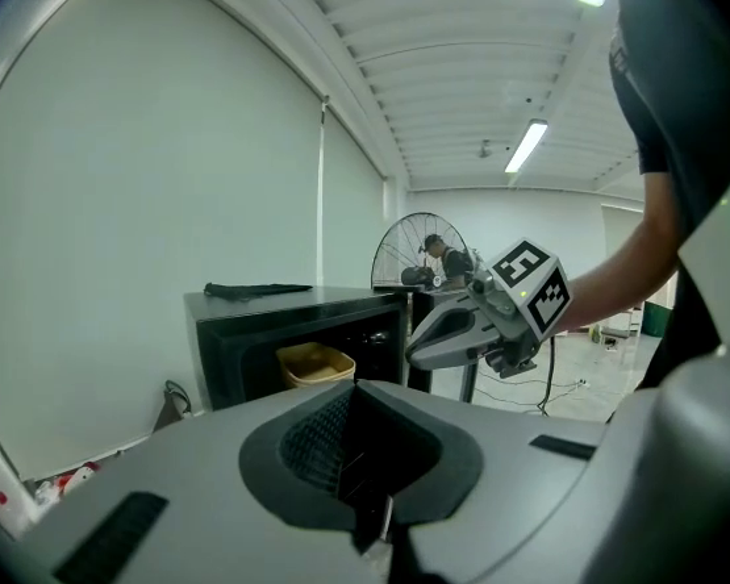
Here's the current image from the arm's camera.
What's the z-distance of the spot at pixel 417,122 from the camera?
~205.2 centimetres.

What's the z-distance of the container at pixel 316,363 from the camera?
~42.0 centimetres.

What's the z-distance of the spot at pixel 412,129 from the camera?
~219.5 centimetres.

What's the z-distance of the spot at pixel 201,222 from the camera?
~65.2 centimetres.

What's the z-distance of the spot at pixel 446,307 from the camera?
~26.1 centimetres.

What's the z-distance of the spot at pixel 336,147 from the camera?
~159.7 centimetres.

